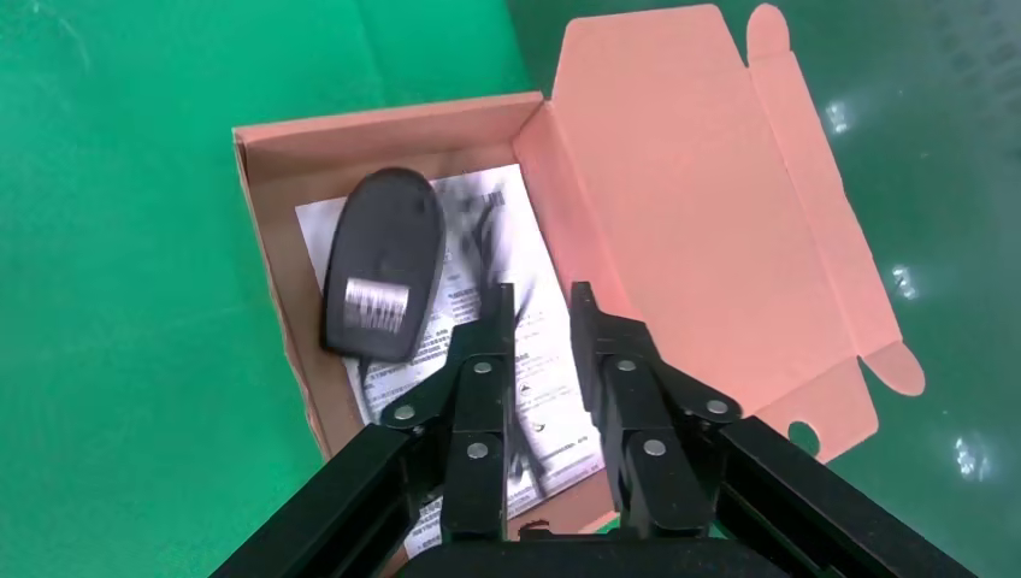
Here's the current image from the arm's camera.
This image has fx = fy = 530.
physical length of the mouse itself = 4.0 in
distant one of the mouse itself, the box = the box
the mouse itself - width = 2.2 in
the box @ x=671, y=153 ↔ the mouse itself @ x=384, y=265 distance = 7.7 in
